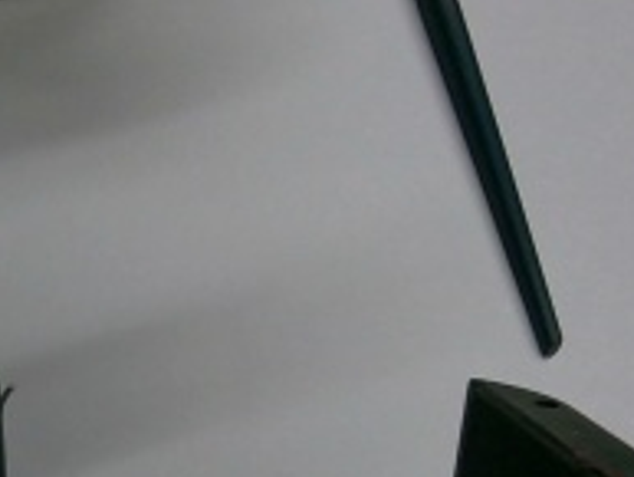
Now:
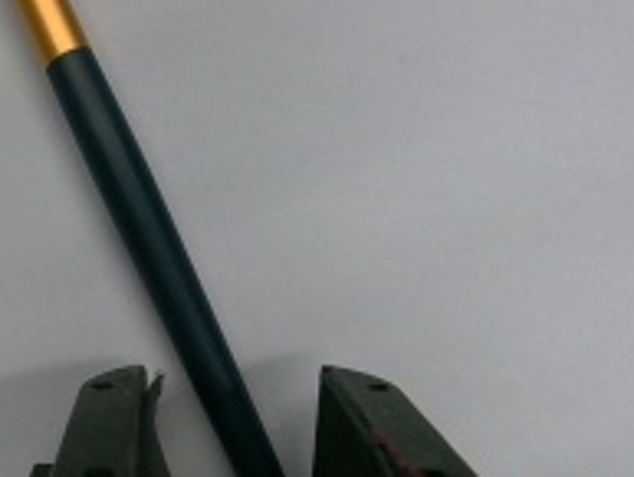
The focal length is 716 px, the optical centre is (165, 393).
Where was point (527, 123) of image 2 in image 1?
[630, 28]
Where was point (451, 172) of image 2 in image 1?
[592, 47]
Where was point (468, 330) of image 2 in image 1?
[598, 138]
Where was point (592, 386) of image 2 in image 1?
out of view
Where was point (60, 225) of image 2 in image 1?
[391, 34]
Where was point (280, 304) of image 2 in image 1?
[504, 103]
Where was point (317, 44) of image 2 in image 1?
out of view
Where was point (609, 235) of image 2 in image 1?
out of view
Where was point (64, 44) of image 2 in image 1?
out of view
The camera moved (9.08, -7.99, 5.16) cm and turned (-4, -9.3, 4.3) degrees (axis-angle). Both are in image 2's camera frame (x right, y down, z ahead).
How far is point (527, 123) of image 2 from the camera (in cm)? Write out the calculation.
Same point in image 1: (630, 28)
Lens distortion: small
Without the rotation = (630, 28) rotated by (4, 9.3, -4.3) degrees = (806, -138)
Disparity in x = 806 - 527 = 279 px
Pixels from centre = 806 - 165 = 641 px
Depth = (focal length · move right - pixels from centre · move ahead) / disparity = (716 · 9.08 - 641 · 5.16) / 279 = (6501.28 - 3307.56) / 279 = 3193.72 / 279 = 11.4 cm
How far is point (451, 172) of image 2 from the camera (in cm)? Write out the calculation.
Same point in image 1: (592, 47)
Lens distortion: small
Without the rotation = (592, 47) rotated by (4, 9.3, -4.3) degrees = (756, -107)
Disparity in x = 756 - 451 = 305 px
Pixels from centre = 756 - 165 = 591 px
Depth = (focal length · move right - pixels from centre · move ahead) / disparity = (716 · 9.08 - 591 · 5.16) / 305 = (6501.28 - 3049.56) / 305 = 3451.72 / 305 = 11.3 cm
